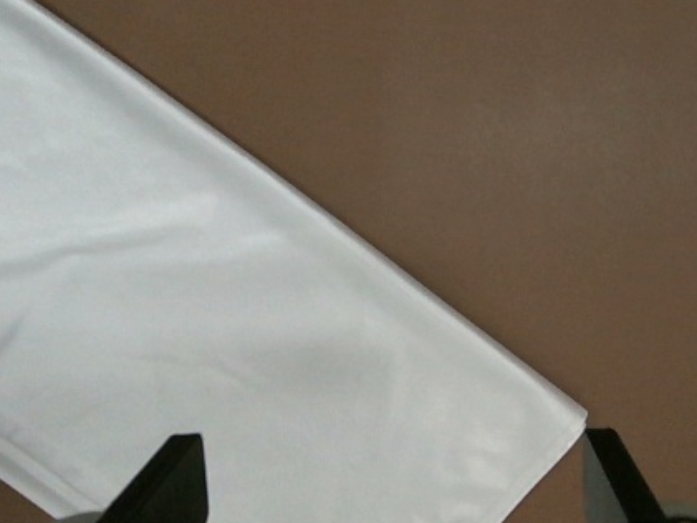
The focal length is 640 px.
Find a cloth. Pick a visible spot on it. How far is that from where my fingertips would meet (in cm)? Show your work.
Where the fingertips would meet: at (397, 439), depth ≈ 16.4 cm
Cloth: at (121, 287), depth ≈ 56.9 cm
Ahead = object depth - fingertip depth = 56.9 - 16.4 = 40.5 cm
Right of the fingertips ≈ -27.3 cm
Down from the fingertips ≈ 1.3 cm
Total distance = √(ahead² + right² + down²) = √(40.5² + (-27.3)² + 1.3²) = 48.9 cm
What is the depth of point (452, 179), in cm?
56.7
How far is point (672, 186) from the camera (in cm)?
56.8
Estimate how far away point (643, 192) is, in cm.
56.8
